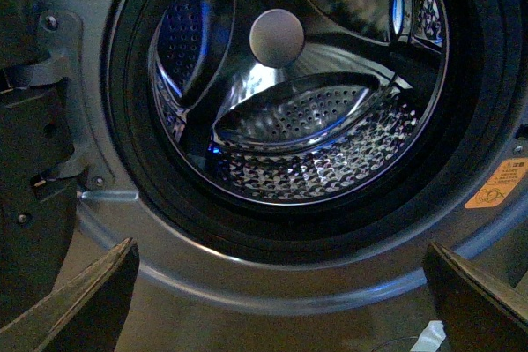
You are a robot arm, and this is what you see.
1. If I wanted my jaws lined up with the door hinge at pixel <43, 73>, how far would I slide sideways? Answer in a sentence.
Lining my fingers up with the door hinge at pixel <43, 73> takes a sideways move of 16.1cm left.
2. In this picture, how far from the camera is the door hinge at pixel <43, 73>? Answer in a sentence.
The camera's distance to the door hinge at pixel <43, 73> comes out to 26.2cm.
